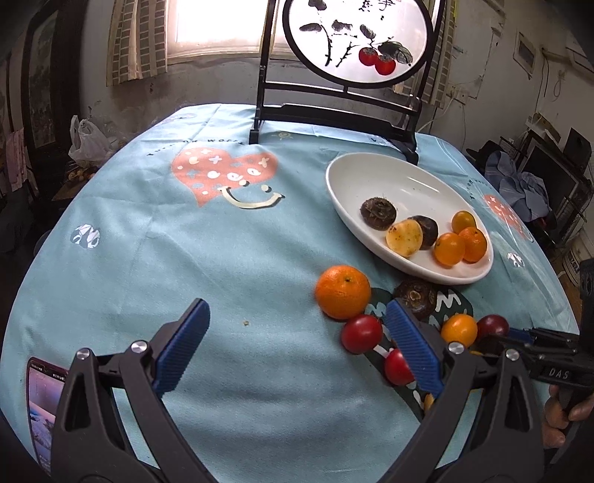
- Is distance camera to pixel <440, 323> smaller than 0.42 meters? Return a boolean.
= true
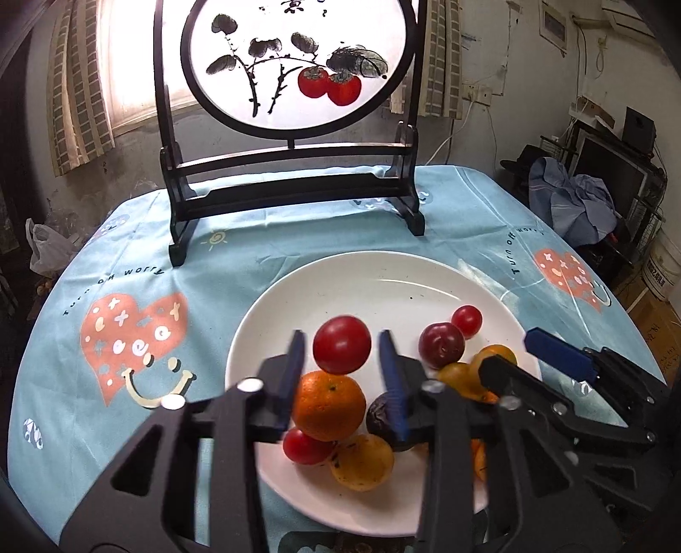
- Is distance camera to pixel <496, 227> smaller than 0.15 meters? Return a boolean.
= false
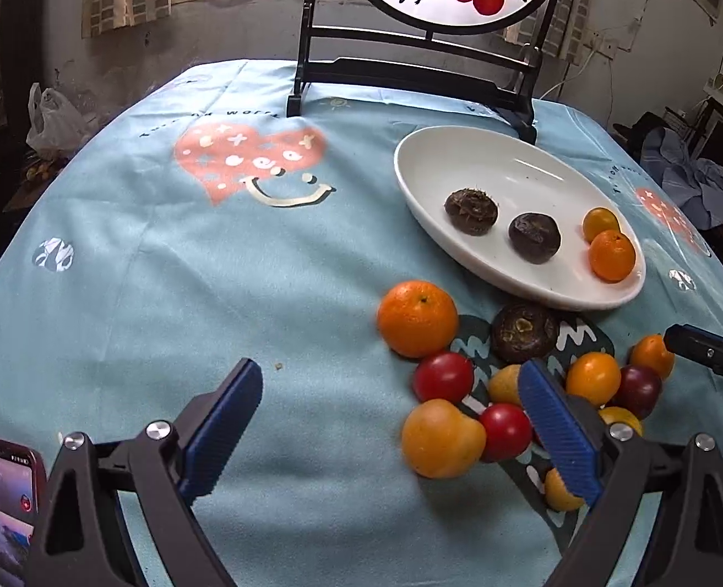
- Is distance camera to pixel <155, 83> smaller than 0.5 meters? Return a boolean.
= false
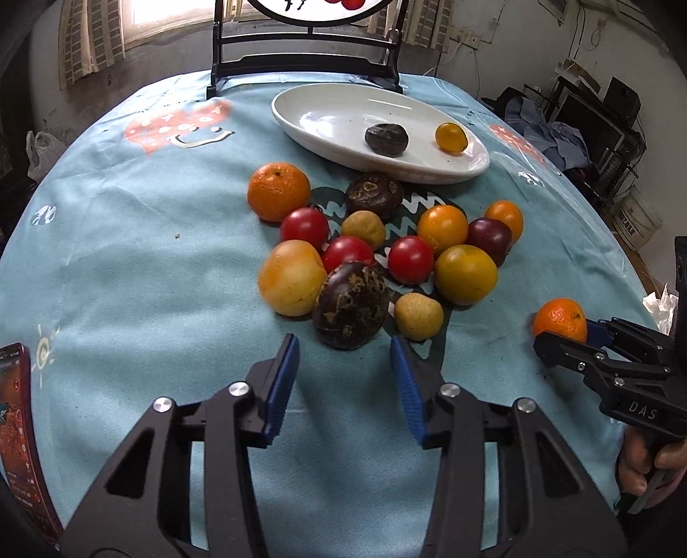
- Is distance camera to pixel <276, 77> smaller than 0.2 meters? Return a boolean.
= false
